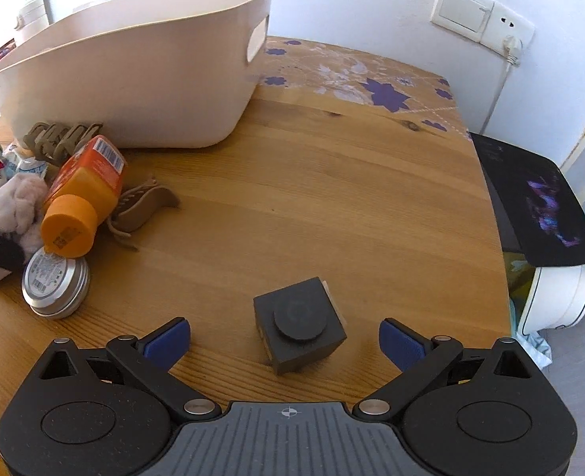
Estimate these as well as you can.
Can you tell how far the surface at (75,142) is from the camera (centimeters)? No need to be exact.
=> It's roughly 18cm from the lens.
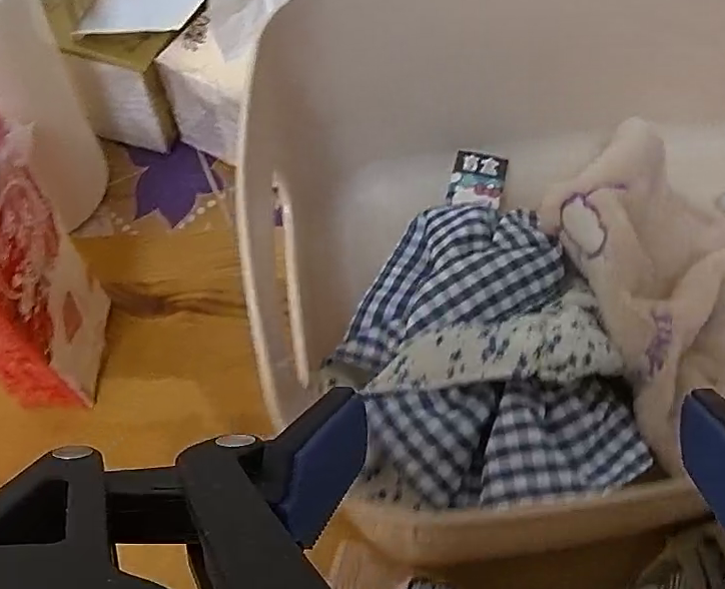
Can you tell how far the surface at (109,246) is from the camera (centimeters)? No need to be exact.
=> It's roughly 34cm from the lens.
